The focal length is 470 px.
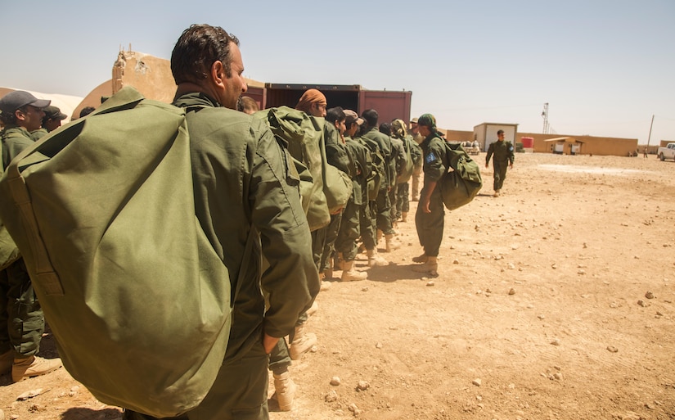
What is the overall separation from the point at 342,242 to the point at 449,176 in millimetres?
1598

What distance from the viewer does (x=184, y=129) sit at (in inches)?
54.7

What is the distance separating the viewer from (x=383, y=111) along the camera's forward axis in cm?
1198

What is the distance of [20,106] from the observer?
3816 mm

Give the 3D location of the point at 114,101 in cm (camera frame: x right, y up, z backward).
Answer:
(-66, 32, -138)

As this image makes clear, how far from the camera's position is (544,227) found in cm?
906

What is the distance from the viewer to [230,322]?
149 centimetres

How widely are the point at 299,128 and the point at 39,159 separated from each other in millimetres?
2129

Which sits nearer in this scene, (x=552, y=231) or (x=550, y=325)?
(x=550, y=325)

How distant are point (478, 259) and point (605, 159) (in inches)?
1364

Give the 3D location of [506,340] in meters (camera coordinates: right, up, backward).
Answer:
(1.51, -1.16, -4.20)

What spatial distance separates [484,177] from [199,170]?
17807mm

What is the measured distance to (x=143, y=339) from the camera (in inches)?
46.1

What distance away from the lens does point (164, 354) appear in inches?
47.5

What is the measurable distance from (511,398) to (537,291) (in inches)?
100

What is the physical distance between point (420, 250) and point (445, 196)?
179 cm

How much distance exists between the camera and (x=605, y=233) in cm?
849

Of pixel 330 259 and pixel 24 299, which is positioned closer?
pixel 24 299

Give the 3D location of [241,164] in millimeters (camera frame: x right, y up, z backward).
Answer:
(-317, 152, -1560)

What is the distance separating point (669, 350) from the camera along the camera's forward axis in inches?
160

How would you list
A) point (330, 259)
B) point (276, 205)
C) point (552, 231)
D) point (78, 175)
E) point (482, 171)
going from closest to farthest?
point (78, 175)
point (276, 205)
point (330, 259)
point (552, 231)
point (482, 171)

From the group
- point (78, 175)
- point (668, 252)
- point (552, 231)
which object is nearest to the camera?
point (78, 175)

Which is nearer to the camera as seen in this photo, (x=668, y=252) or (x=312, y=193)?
(x=312, y=193)
